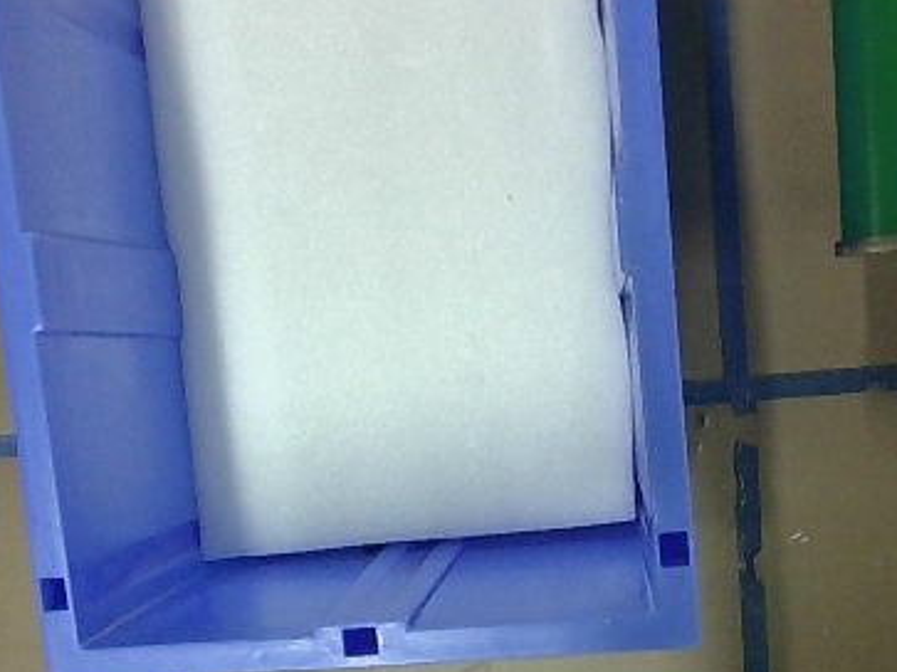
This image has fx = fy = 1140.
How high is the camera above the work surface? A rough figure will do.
The camera is at 46 cm.
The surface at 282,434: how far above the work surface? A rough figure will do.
Its height is 3 cm.
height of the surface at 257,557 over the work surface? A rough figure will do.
It's 4 cm up.
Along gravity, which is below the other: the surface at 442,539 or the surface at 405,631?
The surface at 442,539 is lower.
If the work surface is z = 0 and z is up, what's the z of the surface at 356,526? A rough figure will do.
Its height is 4 cm.
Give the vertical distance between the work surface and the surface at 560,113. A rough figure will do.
Its height is 3 cm.
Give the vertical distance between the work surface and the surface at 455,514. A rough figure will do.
Its height is 3 cm.
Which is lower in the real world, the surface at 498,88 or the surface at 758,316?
The surface at 758,316 is lower.
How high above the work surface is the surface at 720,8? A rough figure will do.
It's 0 cm up.
